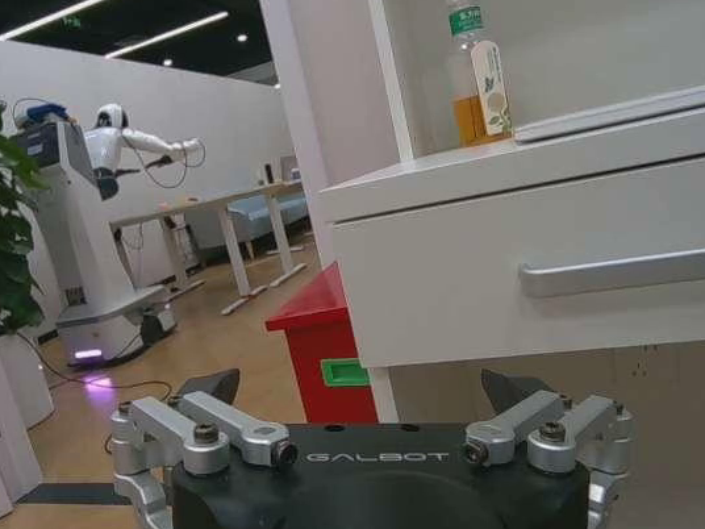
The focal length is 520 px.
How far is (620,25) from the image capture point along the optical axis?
787 mm

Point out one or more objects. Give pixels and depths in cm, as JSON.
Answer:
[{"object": "long white desk", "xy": [530, 233], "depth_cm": 35.4}, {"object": "metal bar handle", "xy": [635, 270], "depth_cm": 32.4}]

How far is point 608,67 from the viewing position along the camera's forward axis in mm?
804

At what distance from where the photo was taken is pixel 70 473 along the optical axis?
5.171 ft

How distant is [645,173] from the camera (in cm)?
33.1

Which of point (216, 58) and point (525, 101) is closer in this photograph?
point (525, 101)

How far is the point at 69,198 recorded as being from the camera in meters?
2.448

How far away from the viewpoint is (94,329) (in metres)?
2.518

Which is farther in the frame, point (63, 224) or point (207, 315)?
point (207, 315)

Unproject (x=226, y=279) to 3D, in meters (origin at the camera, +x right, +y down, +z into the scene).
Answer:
(-1.007, 0.123, 4.123)

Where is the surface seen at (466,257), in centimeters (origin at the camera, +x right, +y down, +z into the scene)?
(7.9, -0.5, 36.7)

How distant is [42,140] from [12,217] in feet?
1.940

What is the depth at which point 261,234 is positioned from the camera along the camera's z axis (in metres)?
4.947

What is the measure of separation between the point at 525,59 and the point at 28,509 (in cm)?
164.8

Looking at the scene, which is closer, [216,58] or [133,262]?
[133,262]

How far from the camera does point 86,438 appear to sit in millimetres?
1792

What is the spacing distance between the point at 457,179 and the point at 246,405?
1.590 metres

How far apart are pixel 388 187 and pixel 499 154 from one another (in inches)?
3.10
